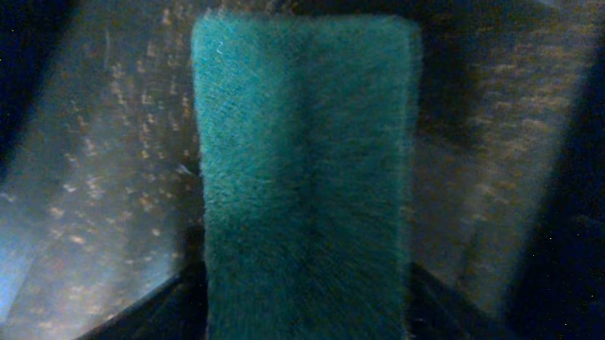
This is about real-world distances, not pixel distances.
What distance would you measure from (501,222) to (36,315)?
155 millimetres

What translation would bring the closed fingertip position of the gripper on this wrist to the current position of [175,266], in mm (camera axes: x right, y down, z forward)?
(-40, -3, 2)

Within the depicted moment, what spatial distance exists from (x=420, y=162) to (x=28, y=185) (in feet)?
0.41

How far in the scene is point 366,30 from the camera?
74 mm

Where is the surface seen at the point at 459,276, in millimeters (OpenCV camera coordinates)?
(54, 37, 106)

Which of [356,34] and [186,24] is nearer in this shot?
[356,34]

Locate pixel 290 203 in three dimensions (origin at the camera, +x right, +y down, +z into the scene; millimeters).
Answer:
(-4, 8, 77)

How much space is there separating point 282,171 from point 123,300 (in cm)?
6.9

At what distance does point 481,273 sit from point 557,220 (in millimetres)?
33

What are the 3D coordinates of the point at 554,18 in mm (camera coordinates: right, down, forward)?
(90, -55, 109)

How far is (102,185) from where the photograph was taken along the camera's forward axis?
9.5cm

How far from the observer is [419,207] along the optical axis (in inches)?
4.13

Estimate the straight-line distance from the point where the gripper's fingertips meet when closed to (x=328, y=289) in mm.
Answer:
19

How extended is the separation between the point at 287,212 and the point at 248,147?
19 mm

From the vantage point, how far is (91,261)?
95 mm

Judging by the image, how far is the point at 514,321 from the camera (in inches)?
4.18

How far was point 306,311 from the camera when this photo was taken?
7.8 centimetres

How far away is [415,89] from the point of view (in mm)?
105

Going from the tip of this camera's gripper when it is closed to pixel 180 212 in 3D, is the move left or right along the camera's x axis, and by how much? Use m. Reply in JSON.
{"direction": "left", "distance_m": 0.039}

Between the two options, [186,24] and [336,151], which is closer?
[336,151]

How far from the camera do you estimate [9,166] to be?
3.60 inches

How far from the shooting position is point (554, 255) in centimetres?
10.6

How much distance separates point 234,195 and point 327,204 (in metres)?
0.02

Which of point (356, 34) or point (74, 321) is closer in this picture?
point (356, 34)
